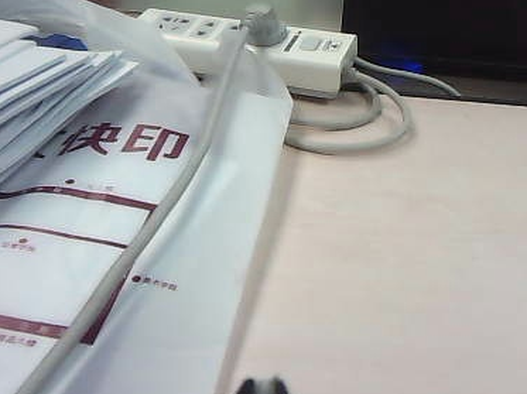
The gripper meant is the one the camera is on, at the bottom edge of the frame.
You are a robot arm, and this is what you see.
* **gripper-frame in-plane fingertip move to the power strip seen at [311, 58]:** 6 mm to the left; 114 mm down
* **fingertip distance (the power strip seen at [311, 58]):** 426 mm
